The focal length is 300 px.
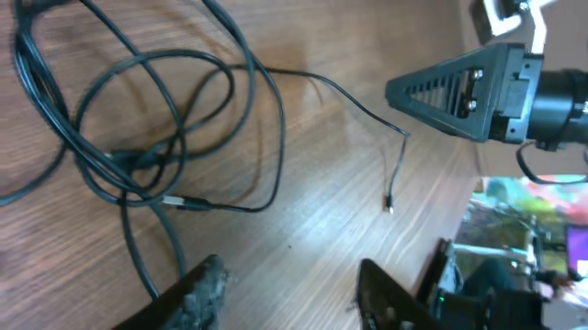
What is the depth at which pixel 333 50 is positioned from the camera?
12.92 inches

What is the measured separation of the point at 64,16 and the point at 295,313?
0.903 feet

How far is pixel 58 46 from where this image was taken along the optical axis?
5.91 inches

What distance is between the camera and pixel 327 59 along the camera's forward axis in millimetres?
319

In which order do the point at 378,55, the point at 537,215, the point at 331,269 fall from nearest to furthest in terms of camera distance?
the point at 331,269 < the point at 378,55 < the point at 537,215

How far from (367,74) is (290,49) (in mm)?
144

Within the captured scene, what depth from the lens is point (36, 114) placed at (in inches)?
5.65

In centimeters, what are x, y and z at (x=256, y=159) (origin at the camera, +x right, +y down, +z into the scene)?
(-3.1, -0.6, 24.5)

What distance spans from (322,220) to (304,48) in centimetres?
17.4

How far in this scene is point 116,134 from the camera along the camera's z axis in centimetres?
16.9

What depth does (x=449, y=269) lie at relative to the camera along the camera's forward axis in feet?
1.77

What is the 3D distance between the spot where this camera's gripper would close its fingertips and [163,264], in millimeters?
127

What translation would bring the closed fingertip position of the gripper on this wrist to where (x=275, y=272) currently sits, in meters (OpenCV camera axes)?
(-0.016, 0.059, 0.163)

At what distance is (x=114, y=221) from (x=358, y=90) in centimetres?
29.7

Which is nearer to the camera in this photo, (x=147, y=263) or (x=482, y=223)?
(x=147, y=263)

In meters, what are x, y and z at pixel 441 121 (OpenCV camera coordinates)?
(0.109, -0.033, 0.221)

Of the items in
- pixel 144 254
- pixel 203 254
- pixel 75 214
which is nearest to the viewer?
pixel 75 214

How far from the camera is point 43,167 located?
0.14 meters

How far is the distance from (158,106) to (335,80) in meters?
0.20

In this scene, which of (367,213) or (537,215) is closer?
(367,213)

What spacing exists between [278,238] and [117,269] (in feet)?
0.42

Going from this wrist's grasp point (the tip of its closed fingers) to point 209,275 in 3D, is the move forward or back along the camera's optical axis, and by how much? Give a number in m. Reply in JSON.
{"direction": "back", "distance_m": 0.017}

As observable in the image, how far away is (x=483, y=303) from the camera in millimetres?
446

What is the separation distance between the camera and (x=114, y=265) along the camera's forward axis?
167mm

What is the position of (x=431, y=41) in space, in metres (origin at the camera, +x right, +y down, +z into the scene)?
(0.263, -0.240, 0.569)

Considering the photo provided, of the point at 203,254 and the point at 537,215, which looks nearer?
the point at 203,254

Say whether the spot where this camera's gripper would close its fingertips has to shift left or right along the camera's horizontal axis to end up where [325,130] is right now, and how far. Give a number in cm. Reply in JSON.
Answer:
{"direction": "right", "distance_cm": 3.4}
